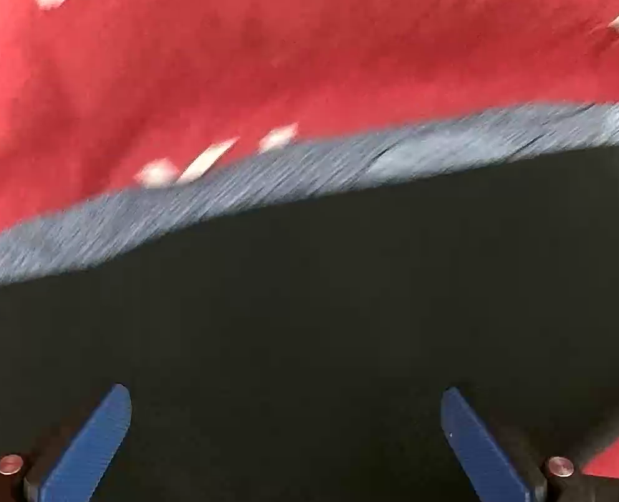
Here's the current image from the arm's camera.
What's the range from the camera to the pants @ (311, 377)?
Answer:
11.4 centimetres
Is the distance from the camera to the red blanket @ (341, 55) smaller than the distance from the camera to point (538, 432)? Return a boolean.
Answer:
False
I need the actual distance from the red blanket @ (341, 55) to the pants @ (311, 377), not the on-screen one.
Answer:
15.3 centimetres
Is point (153, 123) farther from the camera than point (196, 2), or is it the other way around?
Answer:
Point (153, 123)
Point (512, 385) is how far from the camera?
Answer:
11.0 centimetres
Give the depth of point (352, 304) relative to the camera.
Answer:
12.4 centimetres
